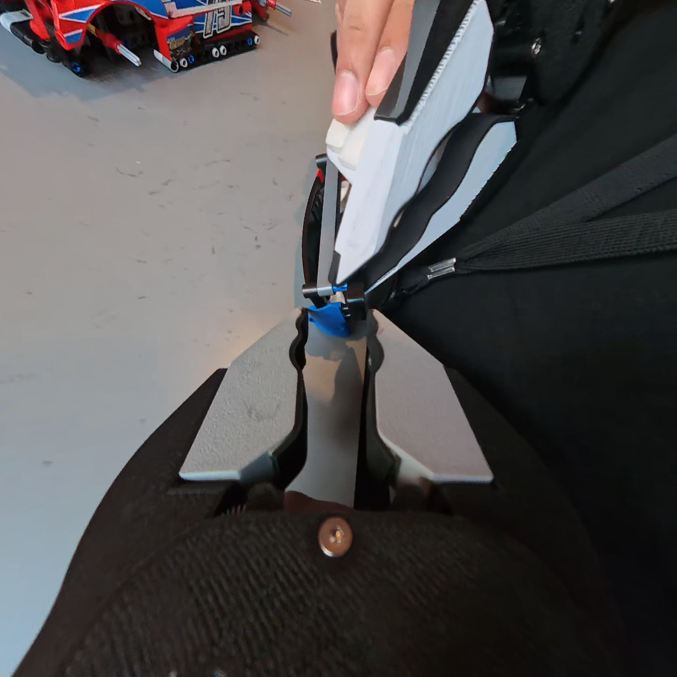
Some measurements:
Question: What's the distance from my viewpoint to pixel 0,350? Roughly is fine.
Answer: 13 centimetres

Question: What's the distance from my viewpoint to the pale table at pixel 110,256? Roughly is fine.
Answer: 16 centimetres

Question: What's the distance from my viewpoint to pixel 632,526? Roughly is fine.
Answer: 8 centimetres

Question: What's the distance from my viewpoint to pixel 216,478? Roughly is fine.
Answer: 6 centimetres

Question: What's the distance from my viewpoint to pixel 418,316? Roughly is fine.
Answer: 15 centimetres

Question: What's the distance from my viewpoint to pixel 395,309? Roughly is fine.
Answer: 17 centimetres

